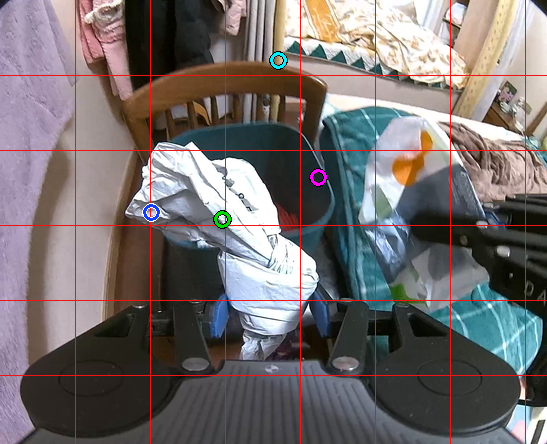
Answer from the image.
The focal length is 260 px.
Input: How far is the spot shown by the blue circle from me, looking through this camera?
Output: roughly 4.2 inches
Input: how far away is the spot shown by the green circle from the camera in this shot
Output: roughly 4.0 inches
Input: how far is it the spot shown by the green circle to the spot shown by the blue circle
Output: roughly 1.3 inches
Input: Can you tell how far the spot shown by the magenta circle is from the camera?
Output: roughly 13.7 inches
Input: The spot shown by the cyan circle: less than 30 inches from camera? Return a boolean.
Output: false
